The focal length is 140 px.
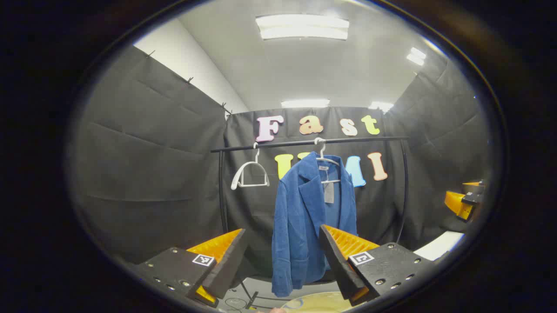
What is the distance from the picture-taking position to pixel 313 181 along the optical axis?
43.0cm

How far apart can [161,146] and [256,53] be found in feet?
6.17

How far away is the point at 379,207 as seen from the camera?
0.96 meters

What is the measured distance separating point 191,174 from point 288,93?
250.1 cm

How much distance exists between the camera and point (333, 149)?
120.9 centimetres

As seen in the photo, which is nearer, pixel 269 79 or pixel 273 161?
pixel 273 161

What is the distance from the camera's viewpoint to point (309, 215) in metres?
0.43

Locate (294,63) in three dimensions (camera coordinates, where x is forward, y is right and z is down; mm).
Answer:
(1709, 259, -1693)

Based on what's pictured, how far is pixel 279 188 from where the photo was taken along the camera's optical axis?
406mm

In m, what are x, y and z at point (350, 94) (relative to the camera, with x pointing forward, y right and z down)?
(2.397, 1.541, -1.542)

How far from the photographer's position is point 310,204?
1.399 feet

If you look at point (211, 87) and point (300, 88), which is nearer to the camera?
point (211, 87)

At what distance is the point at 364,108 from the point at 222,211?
5.937 ft

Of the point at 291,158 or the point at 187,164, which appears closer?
the point at 187,164

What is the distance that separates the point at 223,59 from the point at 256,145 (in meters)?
2.02

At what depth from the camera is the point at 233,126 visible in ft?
4.57

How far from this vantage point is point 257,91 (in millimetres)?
2466

